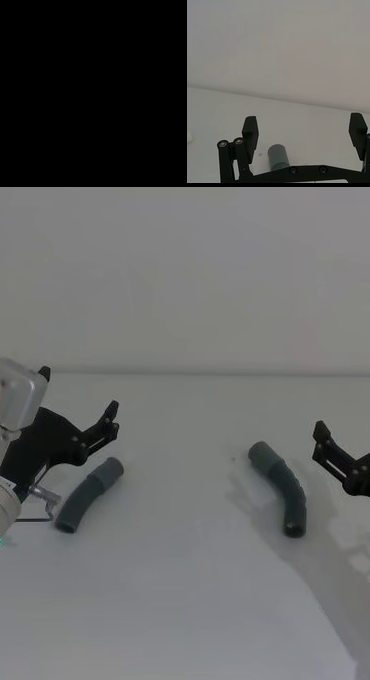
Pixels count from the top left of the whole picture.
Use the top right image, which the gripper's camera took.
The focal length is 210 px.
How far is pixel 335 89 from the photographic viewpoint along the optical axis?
45.9cm

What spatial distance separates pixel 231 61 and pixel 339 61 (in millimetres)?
245

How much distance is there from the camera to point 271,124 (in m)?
0.415

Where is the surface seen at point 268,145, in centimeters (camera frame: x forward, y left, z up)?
(36.7, 1.7, -9.3)

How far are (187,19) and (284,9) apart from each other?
0.221 m

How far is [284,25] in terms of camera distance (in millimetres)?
427

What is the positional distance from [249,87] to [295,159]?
9.39 inches

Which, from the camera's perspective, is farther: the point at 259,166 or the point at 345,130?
the point at 345,130

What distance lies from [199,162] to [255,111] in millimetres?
154

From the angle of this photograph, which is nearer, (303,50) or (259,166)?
(259,166)

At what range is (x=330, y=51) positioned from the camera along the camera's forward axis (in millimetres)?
424

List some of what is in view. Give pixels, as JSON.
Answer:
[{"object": "grey cuff", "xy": [278, 156]}]

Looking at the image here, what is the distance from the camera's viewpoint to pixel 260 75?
0.497 m

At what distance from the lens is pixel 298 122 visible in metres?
0.419

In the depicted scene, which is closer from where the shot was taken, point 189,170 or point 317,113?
point 189,170

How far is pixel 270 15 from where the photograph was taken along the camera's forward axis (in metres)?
0.426

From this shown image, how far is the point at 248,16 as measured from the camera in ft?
1.447

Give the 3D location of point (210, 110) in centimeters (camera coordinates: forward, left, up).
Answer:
(45.4, 14.1, -4.0)
